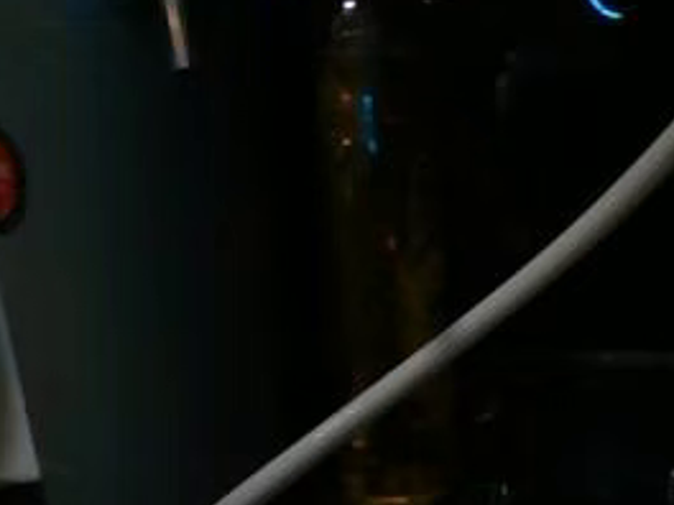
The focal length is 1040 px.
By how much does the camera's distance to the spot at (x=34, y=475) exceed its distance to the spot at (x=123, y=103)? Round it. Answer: 0.10 m behind.
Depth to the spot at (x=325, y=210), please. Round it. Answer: Maybe 0.45 m.
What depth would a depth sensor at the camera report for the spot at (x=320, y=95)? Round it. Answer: That's 0.44 m.
